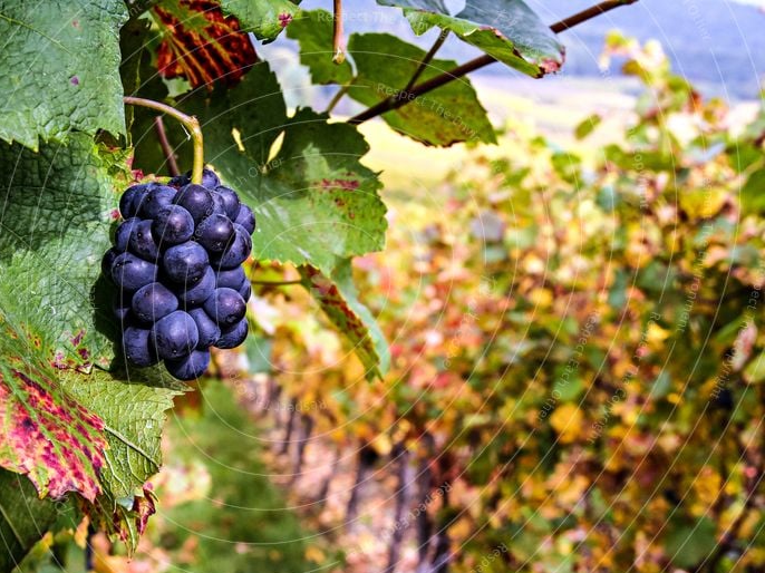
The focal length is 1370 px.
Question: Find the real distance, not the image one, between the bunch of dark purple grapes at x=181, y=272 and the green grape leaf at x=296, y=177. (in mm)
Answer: Approximately 171 millimetres.

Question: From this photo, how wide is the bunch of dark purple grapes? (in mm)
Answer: That'd be about 46 millimetres.

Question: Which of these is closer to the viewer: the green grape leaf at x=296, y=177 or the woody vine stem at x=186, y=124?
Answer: The woody vine stem, by the look of it.

